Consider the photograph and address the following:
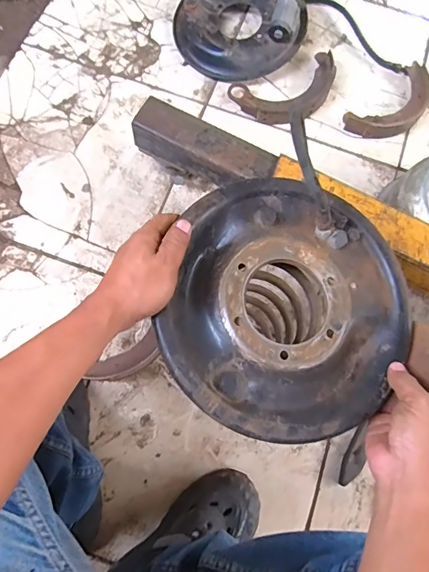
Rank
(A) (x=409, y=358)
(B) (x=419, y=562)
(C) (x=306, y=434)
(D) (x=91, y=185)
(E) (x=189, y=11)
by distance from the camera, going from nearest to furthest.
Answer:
(B) (x=419, y=562) → (C) (x=306, y=434) → (A) (x=409, y=358) → (D) (x=91, y=185) → (E) (x=189, y=11)

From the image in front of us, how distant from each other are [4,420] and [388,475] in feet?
1.004

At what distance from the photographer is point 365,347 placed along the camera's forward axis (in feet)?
1.511

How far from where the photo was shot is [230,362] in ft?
1.405

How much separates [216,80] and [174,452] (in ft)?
2.341

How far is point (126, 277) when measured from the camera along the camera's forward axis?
382mm

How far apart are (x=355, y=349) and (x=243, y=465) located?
32.6cm

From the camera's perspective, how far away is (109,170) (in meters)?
0.817

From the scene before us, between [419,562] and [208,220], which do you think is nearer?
[419,562]

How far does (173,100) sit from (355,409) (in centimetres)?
69.9

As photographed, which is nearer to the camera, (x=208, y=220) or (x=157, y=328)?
(x=157, y=328)

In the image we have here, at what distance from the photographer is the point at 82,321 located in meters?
0.357

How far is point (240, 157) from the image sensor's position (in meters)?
0.657

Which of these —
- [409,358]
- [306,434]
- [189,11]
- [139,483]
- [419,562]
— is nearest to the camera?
[419,562]

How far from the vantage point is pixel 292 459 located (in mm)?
693

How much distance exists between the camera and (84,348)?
353 millimetres

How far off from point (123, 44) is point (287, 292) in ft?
2.220

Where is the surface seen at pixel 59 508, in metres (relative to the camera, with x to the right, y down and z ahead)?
(-0.185, 0.265, 0.513)

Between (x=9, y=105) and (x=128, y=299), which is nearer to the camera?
(x=128, y=299)

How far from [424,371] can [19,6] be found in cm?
101.8

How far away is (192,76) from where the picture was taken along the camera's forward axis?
0.884m

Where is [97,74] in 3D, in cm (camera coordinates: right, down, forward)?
(-23.9, -43.1, 87.8)

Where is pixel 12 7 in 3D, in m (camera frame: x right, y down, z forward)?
(-0.418, -0.577, 0.895)
